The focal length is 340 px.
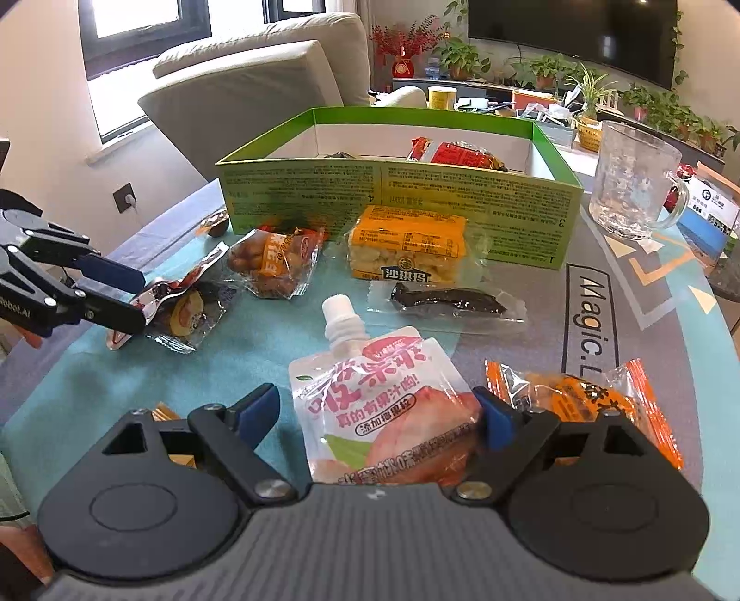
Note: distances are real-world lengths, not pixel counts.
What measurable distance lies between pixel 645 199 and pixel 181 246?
17.22 inches

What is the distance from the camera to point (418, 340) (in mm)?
139

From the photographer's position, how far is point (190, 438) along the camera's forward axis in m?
0.08

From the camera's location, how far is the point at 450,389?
119mm

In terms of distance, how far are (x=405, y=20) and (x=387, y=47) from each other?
0.895ft

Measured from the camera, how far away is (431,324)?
194 millimetres

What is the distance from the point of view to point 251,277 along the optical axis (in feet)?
0.71

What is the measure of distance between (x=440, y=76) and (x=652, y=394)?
2.60 meters

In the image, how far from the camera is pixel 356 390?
12.1 cm

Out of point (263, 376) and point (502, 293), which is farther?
point (502, 293)

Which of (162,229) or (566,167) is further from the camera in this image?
(162,229)

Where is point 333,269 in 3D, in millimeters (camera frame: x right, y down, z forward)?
(-29, -27, 241)

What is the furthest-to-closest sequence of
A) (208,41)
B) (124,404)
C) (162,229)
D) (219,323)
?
(208,41) > (162,229) > (219,323) > (124,404)

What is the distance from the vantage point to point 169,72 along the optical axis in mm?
622

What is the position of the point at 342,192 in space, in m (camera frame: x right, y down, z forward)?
(-0.022, -0.082, 0.236)

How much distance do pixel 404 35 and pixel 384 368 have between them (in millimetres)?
2711

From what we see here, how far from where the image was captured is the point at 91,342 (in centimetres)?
19.4

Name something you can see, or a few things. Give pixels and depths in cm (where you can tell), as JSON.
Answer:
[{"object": "glass mug", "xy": [629, 185]}, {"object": "yellow cake pack", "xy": [407, 250], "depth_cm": 20.4}, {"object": "orange pack", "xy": [578, 398], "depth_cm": 12.8}, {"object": "brown bun pack", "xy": [278, 264], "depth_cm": 21.1}, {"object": "dark strip pack", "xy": [449, 301], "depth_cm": 19.2}, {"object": "pink spouted jelly pouch", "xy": [384, 402], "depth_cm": 11.6}]
